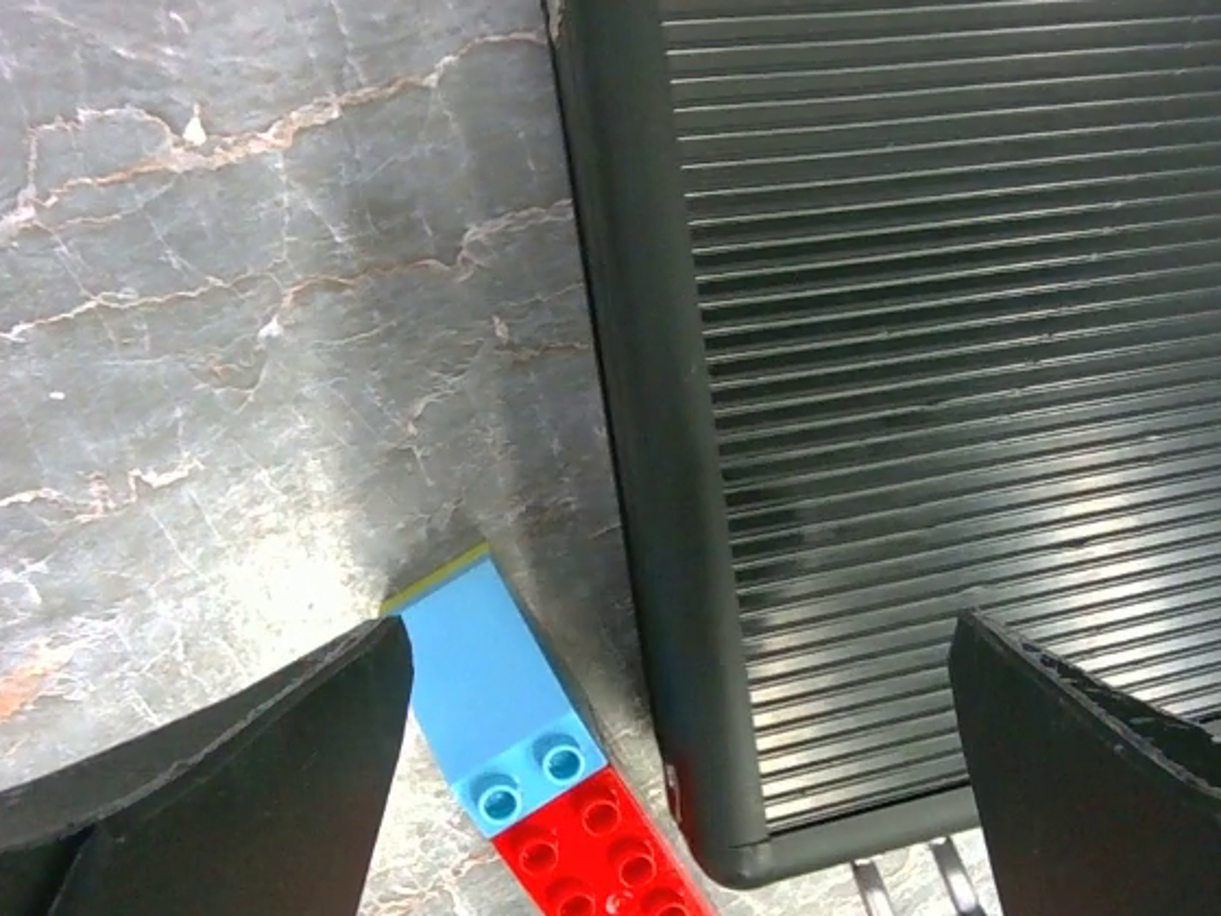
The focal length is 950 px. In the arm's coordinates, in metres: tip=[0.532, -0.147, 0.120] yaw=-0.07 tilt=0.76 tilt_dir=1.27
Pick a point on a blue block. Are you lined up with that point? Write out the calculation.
Blue block: at (504, 731)
Going straight down, the gripper lands at: (629, 573)
Offset right in the picture ~ -0.025 m
Offset up in the picture ~ -0.037 m
Picture right, in the arm's axes = (cos(yaw), sin(yaw)) = (cos(-0.07), sin(-0.07)) = (0.998, -0.070)
Picture up, in the arm's axes = (-sin(yaw), cos(yaw)) = (0.070, 0.998)
Move = offset right * picture right + offset up * picture up = -0.025 * (0.998, -0.070) + (-0.037) * (0.070, 0.998) = (-0.028, -0.035) m
New position = tip + move = (0.532, -0.147) + (-0.028, -0.035) = (0.504, -0.182) m
Length of the move = sqrt((-0.028)**2 + (-0.035)**2) = 0.045 m
Lined up (within 0.02 m)? 0.045 >= 0.02, so no
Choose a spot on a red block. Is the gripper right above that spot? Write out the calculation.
Red block: at (596, 866)
Going straight down, the gripper lands at: (629, 573)
Offset right in the picture ~ -0.006 m
Offset up in the picture ~ -0.071 m
Picture right, in the arm's axes = (cos(yaw), sin(yaw)) = (cos(-0.07), sin(-0.07)) = (0.998, -0.070)
Picture up, in the arm's axes = (-sin(yaw), cos(yaw)) = (0.070, 0.998)
Move = offset right * picture right + offset up * picture up = -0.006 * (0.998, -0.070) + (-0.071) * (0.070, 0.998) = (-0.011, -0.070) m
New position = tip + move = (0.532, -0.147) + (-0.011, -0.070) = (0.521, -0.217) m
Length of the move = sqrt((-0.011)**2 + (-0.070)**2) = 0.071 m
Lined up (within 0.02 m)? 0.071 >= 0.02, so no
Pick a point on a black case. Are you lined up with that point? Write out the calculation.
Black case: at (1095, 282)
Going straight down, the gripper lands at: (629, 573)
Offset right in the picture ~ 0.098 m
Offset up in the picture ~ 0.060 m
Picture right, in the arm's axes = (cos(yaw), sin(yaw)) = (cos(-0.07), sin(-0.07)) = (0.998, -0.070)
Picture up, in the arm's axes = (-sin(yaw), cos(yaw)) = (0.070, 0.998)
Move = offset right * picture right + offset up * picture up = 0.098 * (0.998, -0.070) + 0.060 * (0.070, 0.998) = (0.102, 0.053) m
New position = tip + move = (0.532, -0.147) + (0.102, 0.053) = (0.634, -0.094) m
Length of the move = sqrt(0.102**2 + 0.053**2) = 0.115 m
Lined up (within 0.02 m)? 0.115 >= 0.02, so no
